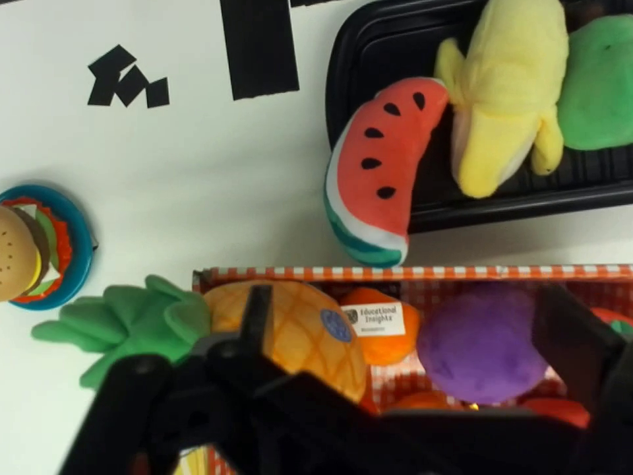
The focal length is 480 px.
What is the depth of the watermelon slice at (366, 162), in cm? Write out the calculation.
Physical size: about 4.8 cm
Endpoints: (332, 153), (415, 176)
Apparent size = sqrt((415 - 332)^2 + (176 - 153)^2) = 86 px
Depth = focal length * physical size / apparent size = 480 * 4.8 / 86 = 26.8 cm
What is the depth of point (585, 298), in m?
0.318
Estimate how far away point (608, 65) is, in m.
0.276
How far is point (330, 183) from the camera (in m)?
0.265
